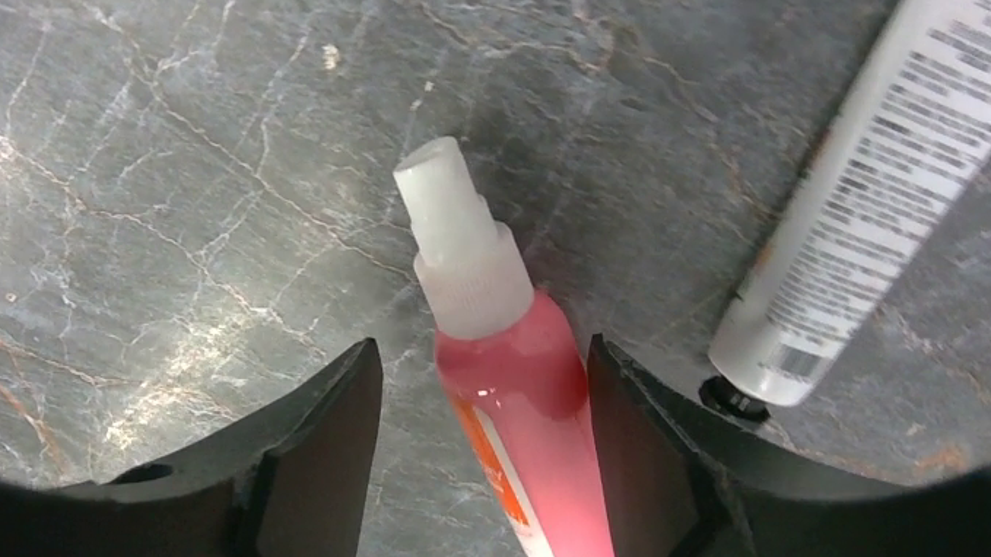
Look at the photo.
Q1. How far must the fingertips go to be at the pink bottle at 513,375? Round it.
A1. roughly 2 centimeters

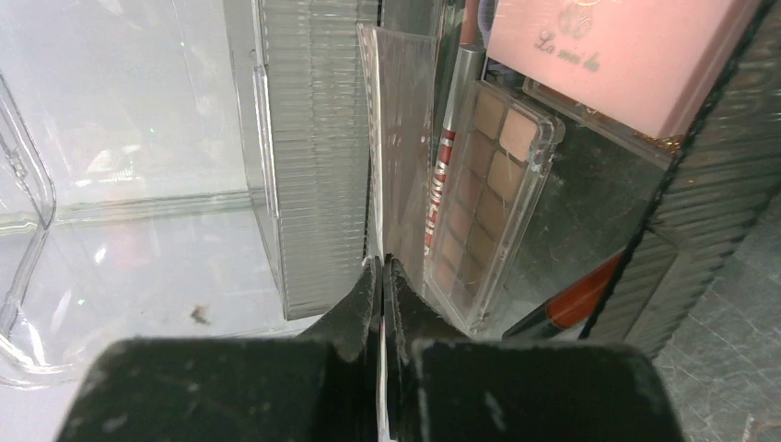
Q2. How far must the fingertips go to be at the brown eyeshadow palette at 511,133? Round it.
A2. roughly 8 centimeters

